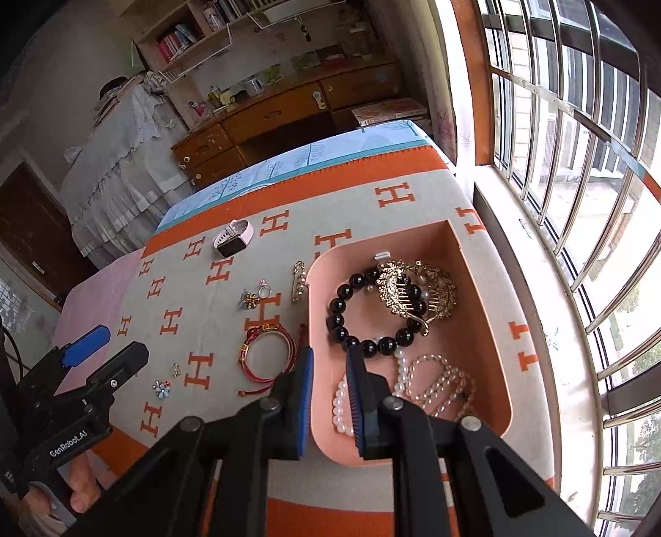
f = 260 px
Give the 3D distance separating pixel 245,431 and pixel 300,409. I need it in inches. Around 0.8 in.
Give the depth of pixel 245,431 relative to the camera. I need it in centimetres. Around 6.2 cm.
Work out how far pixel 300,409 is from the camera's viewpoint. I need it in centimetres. Around 7.5 cm.
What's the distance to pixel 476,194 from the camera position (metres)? Around 0.795 m.
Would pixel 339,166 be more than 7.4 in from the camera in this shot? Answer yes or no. Yes.
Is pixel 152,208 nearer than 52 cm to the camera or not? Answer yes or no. No.
